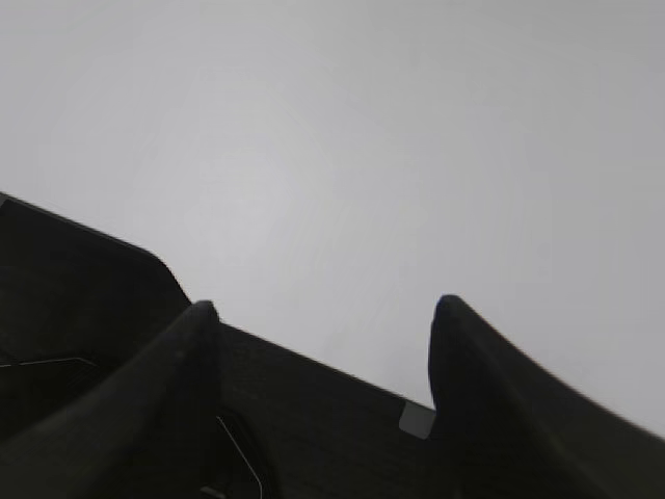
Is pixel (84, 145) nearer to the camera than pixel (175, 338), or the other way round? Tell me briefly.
Pixel (175, 338), by the look of it.

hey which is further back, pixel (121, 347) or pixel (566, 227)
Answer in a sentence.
My answer is pixel (121, 347).

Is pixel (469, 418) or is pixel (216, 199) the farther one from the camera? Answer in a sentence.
Pixel (216, 199), it's more distant.

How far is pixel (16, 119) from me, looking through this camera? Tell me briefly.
About 13.8in from the camera.

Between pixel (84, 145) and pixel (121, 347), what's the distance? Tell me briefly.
29.0in or so.

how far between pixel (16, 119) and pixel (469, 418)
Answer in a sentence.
It's about 14.5in.

